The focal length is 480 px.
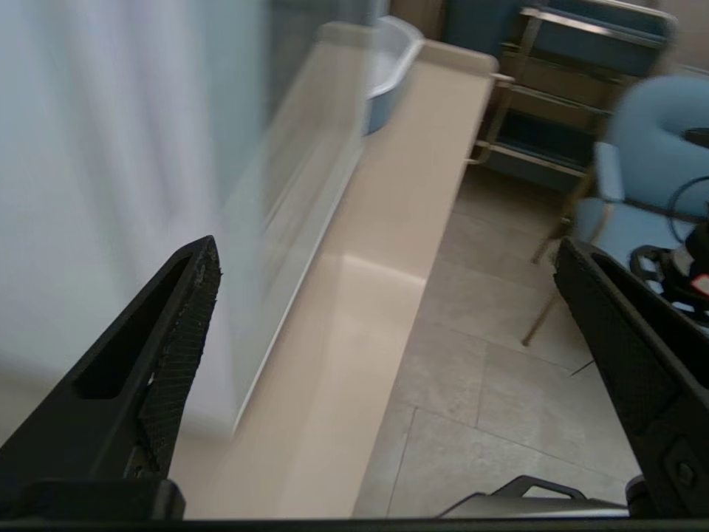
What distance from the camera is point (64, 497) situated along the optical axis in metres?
0.064

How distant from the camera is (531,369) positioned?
1.618 metres

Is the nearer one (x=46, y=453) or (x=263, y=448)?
(x=46, y=453)

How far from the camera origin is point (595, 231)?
4.269ft

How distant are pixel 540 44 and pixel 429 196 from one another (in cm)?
134.1

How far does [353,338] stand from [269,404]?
0.092m

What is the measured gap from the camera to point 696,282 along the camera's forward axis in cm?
63.9

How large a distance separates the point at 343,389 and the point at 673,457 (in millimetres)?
301

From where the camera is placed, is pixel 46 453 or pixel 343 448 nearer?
pixel 46 453

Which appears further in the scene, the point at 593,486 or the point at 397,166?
the point at 593,486

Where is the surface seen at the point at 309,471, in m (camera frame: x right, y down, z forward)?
(-0.031, 0.138, 0.324)

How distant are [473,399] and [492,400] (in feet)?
0.224

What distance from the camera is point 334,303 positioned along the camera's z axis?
1.424 feet

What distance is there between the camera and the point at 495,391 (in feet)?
5.001

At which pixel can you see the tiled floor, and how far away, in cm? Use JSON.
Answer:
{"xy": [489, 384], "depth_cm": 153.7}

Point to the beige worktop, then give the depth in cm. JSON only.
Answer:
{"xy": [356, 295], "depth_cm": 44.5}

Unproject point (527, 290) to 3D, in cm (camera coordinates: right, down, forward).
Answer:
(64.9, 8.9, 182.4)

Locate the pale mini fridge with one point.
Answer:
[22,169]

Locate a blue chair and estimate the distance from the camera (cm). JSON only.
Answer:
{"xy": [651, 148], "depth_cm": 137.9}

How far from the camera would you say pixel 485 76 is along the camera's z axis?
84.0cm

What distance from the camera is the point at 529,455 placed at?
140.9cm
